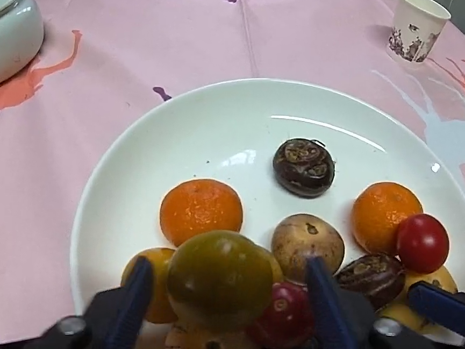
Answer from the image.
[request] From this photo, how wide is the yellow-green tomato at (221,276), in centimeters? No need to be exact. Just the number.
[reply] 4
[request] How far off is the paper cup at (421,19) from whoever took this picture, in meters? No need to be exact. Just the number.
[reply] 0.30
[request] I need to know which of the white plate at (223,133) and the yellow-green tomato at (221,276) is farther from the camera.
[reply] white plate
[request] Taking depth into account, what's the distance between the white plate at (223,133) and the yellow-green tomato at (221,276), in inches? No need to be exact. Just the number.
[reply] 6
